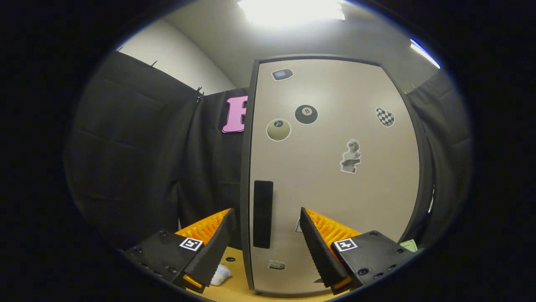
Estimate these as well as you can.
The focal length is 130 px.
Question: Which is closest to the camera between the pale ball sticker located at column 278, row 129 and the dark vertical handle? Tell me briefly.
Answer: The dark vertical handle is nearer.

Question: How far off is the cabinet from whoever took this picture? Tell me briefly.
Answer: Its depth is about 20.4 cm.

Question: What is the true 3D distance from the dark vertical handle located at column 263, row 214 to the bust sticker located at column 351, row 156? Tell me briefly.
Answer: It comes to 18.3 cm.

Question: How wide is the pale ball sticker located at column 278, row 129 from the gripper's point of view? Reply in plain English.
Answer: The pale ball sticker located at column 278, row 129: about 4.8 cm.

Question: Which one is more in the foreground, the eight-ball sticker located at column 306, row 114 or the bust sticker located at column 351, row 156? Tell me briefly.
Answer: Going with the bust sticker.

